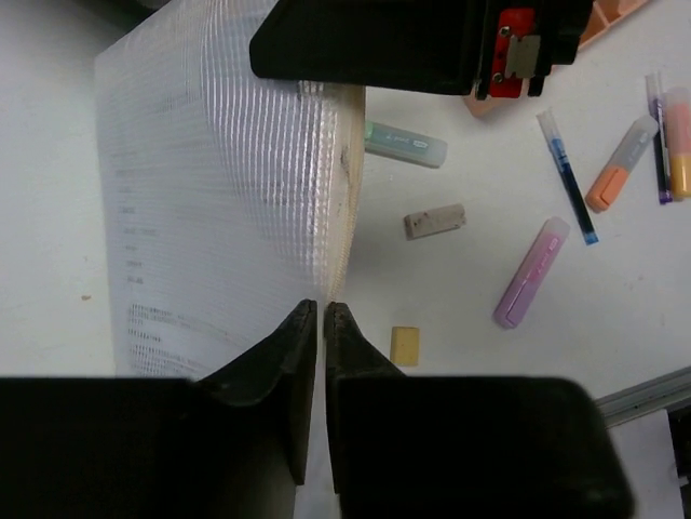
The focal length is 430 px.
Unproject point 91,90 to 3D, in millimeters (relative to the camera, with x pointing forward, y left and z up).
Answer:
(327, 192, 135)

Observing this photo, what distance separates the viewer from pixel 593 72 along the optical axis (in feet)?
1.44

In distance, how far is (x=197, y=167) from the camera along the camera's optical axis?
199 mm

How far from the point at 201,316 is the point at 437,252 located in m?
0.24

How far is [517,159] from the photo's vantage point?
1.356 feet

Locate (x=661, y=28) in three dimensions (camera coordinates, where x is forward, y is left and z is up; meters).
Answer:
(0.461, -0.355, 0.257)

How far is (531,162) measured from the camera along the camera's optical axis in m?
0.42

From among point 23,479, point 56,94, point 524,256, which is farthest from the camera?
point 524,256

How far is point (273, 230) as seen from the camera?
169 mm

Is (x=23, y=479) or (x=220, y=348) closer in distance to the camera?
(x=23, y=479)

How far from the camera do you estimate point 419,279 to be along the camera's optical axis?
0.39 metres

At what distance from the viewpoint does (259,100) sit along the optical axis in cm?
16.1

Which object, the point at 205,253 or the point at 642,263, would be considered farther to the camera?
the point at 642,263

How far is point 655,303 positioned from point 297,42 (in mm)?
483

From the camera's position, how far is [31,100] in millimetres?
317

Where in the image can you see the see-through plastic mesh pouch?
(216,196)

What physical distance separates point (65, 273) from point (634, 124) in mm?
557

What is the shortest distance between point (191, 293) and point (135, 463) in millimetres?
203
